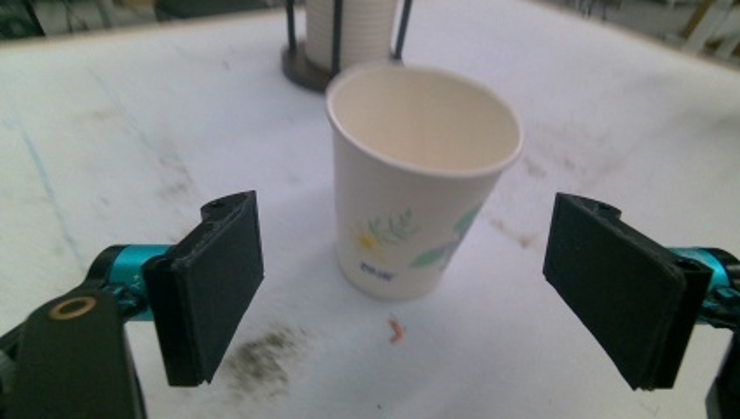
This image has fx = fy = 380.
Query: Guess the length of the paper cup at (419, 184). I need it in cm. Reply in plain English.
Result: Based on the photo, the length of the paper cup at (419, 184) is estimated at 9.7 centimetres.
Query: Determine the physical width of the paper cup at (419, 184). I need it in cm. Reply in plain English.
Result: Width-wise, the paper cup at (419, 184) comes in at 5.6 centimetres.
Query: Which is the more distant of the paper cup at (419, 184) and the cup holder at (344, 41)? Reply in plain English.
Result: In terms of distance to the camera, between the paper cup at (419, 184) and the cup holder at (344, 41) the larger belongs to the cup holder.
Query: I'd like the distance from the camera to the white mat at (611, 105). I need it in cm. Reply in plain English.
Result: Along the camera's viewing axis, the white mat at (611, 105) is 34.9 centimetres out.
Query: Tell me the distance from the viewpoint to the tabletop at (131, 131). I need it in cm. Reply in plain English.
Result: In camera coordinates, the tabletop at (131, 131) has a depth of 24.0 centimetres.
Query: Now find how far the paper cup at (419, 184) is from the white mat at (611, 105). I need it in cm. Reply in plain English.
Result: From the white mat at (611, 105) to the paper cup at (419, 184) it is 32.7 centimetres.
